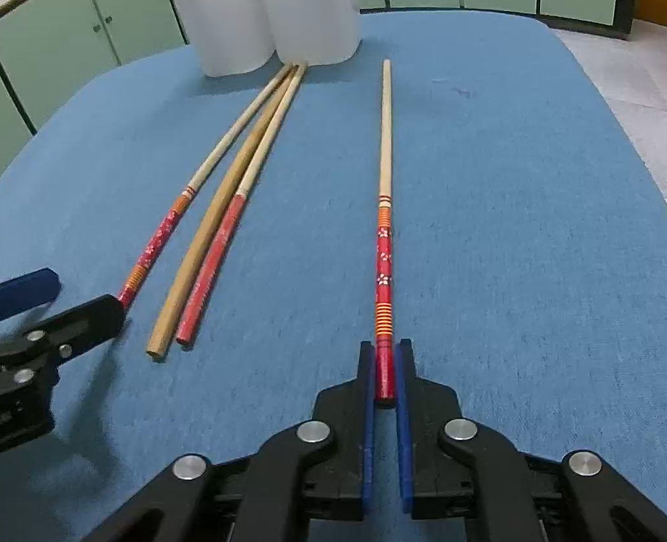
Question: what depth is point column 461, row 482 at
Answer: Approximately 66 millimetres.

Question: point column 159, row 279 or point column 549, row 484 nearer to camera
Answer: Point column 549, row 484.

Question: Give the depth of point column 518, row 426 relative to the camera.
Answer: Close to 109 millimetres.

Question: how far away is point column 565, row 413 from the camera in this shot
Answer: Close to 107 millimetres.

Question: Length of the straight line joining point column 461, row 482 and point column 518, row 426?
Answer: Estimated: 55 millimetres.

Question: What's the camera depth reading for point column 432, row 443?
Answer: Close to 76 millimetres.

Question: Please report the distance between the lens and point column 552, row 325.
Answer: I'd estimate 126 millimetres.

